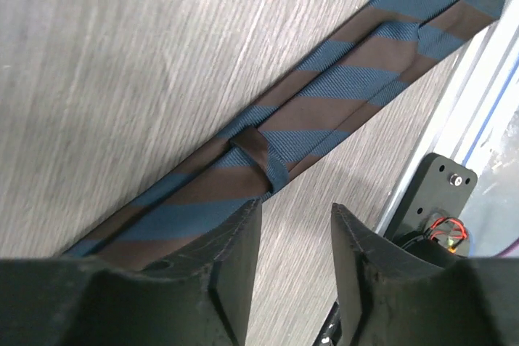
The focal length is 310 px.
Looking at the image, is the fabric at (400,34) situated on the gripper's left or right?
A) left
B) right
B) right
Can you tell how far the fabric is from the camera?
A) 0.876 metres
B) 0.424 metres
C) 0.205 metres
C) 0.205 metres
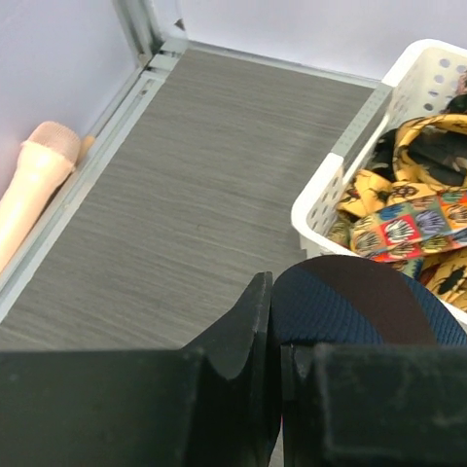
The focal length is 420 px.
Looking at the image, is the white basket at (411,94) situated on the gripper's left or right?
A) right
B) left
A) right
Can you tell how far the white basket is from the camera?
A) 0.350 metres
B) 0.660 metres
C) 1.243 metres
A) 0.350 metres
